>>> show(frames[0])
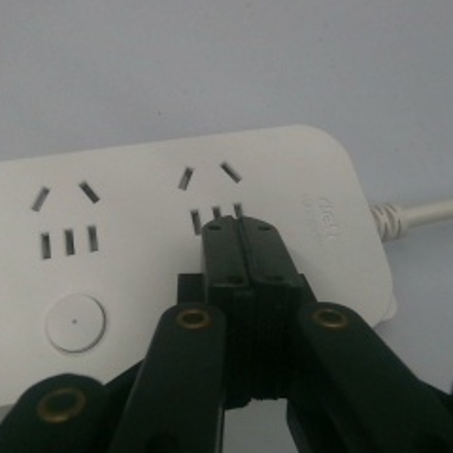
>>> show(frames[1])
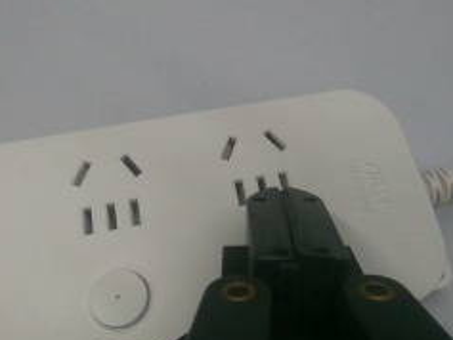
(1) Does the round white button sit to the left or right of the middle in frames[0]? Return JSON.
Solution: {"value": "left"}
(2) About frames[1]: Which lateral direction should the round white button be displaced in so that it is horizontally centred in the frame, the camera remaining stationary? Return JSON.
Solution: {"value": "right"}
